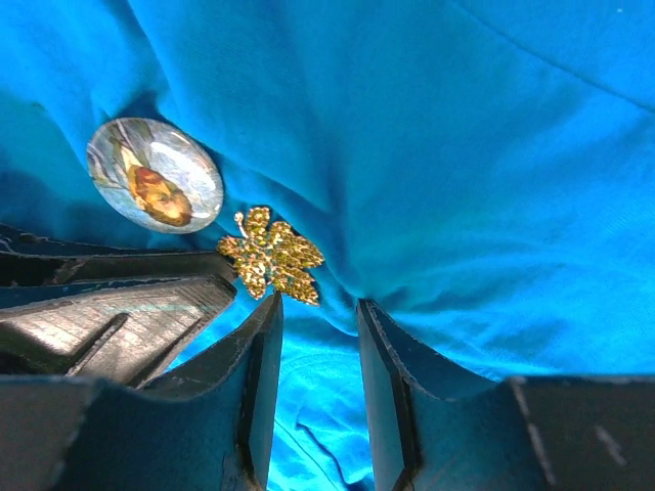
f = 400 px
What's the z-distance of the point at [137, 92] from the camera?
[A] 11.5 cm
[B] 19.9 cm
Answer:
A
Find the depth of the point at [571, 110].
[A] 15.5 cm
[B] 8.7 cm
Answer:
B
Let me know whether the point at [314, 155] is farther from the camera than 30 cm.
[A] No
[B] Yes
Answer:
A
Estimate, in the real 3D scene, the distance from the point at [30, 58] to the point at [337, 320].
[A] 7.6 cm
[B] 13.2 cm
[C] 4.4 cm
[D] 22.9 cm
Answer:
B
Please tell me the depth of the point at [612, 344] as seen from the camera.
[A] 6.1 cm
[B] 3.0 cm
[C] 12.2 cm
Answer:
C
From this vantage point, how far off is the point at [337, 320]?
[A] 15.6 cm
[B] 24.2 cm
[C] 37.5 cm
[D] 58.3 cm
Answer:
A
